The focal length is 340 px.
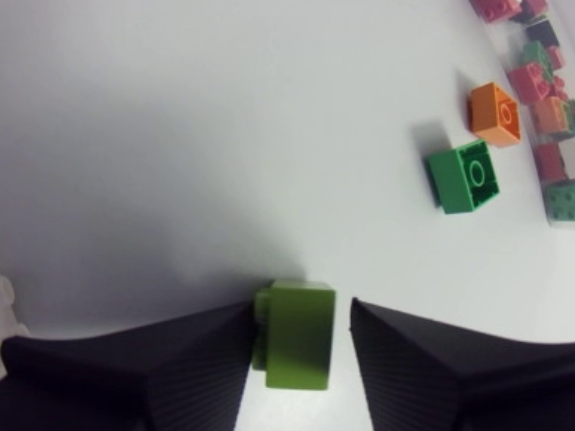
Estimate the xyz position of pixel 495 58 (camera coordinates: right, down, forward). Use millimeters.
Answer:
(168, -130, 217)

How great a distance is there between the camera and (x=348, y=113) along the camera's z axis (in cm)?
14.5

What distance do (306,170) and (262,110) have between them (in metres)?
0.030

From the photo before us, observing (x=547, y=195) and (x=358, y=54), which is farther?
(x=547, y=195)

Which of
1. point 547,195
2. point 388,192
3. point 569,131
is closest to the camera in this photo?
point 388,192

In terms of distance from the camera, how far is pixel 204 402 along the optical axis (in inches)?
3.10

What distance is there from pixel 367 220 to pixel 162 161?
88mm

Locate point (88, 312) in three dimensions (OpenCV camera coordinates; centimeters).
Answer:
(-6.7, 3.2, 9.5)

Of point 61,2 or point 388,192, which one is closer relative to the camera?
point 61,2

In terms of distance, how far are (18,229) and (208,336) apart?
7.5 centimetres

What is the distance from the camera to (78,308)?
9.4 centimetres

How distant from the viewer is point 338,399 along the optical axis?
0.132m

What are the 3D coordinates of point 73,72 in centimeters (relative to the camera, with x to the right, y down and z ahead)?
(-7.9, -5.2, 9.7)

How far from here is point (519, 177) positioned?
0.211 meters

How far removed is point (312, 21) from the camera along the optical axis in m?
0.142

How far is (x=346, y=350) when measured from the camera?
0.443 ft

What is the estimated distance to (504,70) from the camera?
0.723 ft

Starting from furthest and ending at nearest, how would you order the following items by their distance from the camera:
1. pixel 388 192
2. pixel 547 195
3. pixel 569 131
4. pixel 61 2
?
pixel 547 195, pixel 569 131, pixel 388 192, pixel 61 2

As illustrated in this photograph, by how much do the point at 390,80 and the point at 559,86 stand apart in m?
0.157

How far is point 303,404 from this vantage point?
0.125m

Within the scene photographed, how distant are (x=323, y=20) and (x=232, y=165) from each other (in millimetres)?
88

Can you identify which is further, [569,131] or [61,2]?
[569,131]

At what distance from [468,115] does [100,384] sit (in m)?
0.224
